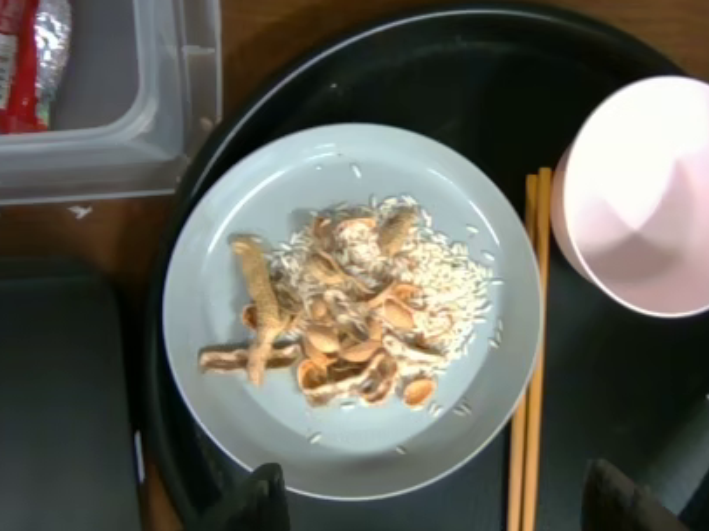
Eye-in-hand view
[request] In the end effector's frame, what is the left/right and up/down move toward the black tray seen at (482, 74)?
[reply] right by 2.4 centimetres, up by 4.2 centimetres
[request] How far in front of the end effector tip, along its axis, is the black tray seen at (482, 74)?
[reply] 25.9 centimetres
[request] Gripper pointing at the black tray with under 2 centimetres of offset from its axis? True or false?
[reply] false
